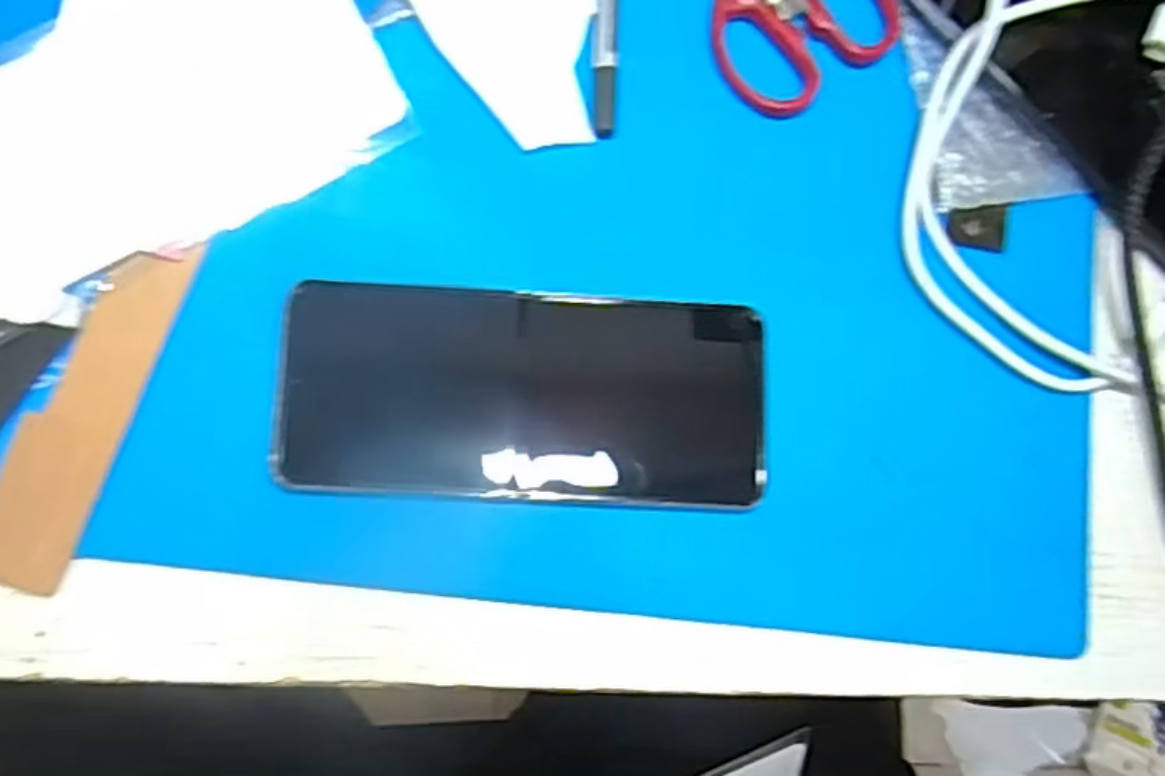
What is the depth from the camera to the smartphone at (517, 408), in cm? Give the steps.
Opposite edges: (279, 383), (764, 411)
Real size across the view ≈ 16.4 cm
Apparent size = sqrt((764 - 279)^2 + (411 - 383)^2) = 486 px
Focal length ≈ 920 px
Distance = focal length * real size / apparent size = 920 * 16.4 / 486 = 31.0 cm
